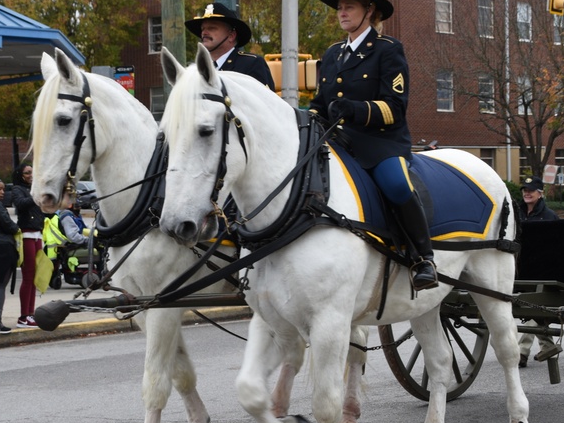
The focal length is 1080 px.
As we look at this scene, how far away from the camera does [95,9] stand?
4604cm

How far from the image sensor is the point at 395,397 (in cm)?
864

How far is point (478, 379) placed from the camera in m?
9.33

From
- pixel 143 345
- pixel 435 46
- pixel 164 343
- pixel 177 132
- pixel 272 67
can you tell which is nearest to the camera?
pixel 177 132

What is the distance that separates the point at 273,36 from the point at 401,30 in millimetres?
6683

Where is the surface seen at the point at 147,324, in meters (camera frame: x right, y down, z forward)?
(-0.77, 0.65, 6.19)

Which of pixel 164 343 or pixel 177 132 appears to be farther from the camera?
pixel 164 343

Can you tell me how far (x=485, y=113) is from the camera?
47.3 metres

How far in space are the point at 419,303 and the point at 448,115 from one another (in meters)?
41.1

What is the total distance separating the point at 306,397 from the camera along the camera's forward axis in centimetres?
874

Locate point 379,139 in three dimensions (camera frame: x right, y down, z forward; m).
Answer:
(0.55, -0.40, 6.02)

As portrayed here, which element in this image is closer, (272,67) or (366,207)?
(366,207)

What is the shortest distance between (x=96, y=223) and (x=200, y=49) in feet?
5.75

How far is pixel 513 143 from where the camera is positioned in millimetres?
46335

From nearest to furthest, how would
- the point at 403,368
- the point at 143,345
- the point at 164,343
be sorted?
1. the point at 164,343
2. the point at 403,368
3. the point at 143,345

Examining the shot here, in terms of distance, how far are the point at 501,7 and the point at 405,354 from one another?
35.3 m

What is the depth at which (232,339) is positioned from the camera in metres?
12.9

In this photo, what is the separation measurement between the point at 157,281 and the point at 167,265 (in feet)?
0.36

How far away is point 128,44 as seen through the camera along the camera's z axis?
48.8m

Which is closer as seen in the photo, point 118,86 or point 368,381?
point 118,86

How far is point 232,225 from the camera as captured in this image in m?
5.46

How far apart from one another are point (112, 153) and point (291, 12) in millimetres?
11551

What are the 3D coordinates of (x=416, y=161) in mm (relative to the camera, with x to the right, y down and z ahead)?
(843, -314, 6710)
